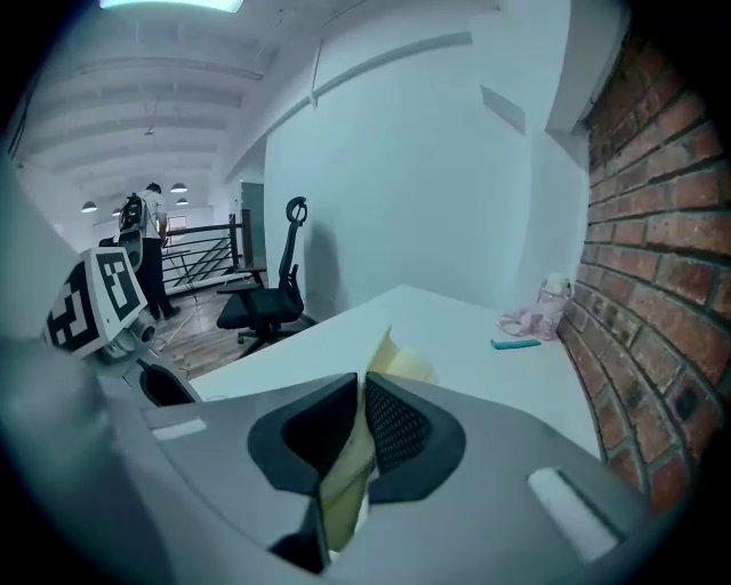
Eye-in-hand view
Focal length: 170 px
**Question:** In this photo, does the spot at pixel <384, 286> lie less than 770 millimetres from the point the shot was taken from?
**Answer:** Nope.

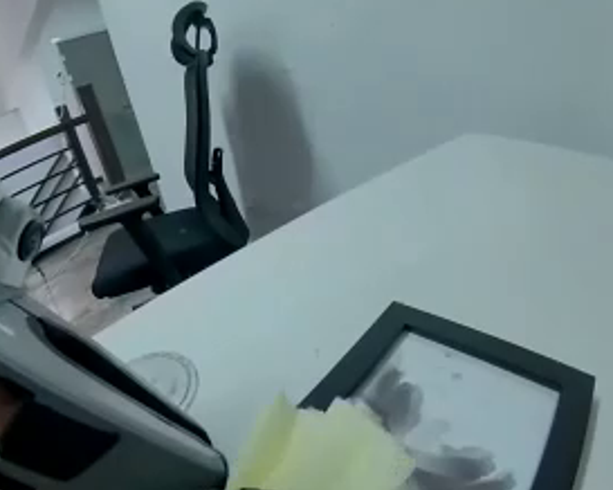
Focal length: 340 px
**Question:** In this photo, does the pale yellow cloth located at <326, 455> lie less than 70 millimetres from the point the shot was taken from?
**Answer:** Nope.

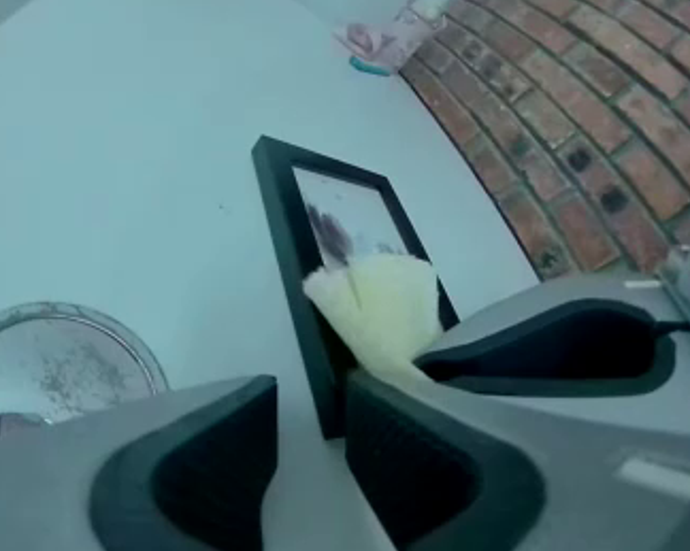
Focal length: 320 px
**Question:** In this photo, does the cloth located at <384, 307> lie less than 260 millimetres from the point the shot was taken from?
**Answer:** Yep.

